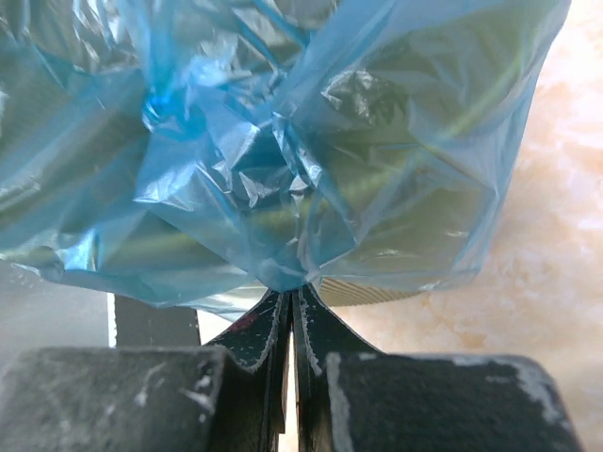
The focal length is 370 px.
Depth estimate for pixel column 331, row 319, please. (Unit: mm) 94mm
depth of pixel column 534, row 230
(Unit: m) 0.344m
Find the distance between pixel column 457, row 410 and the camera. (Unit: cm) 3.0cm
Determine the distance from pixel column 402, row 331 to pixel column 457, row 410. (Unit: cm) 34.6cm
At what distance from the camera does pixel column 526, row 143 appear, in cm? 37.2cm
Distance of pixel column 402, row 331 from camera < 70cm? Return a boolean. true
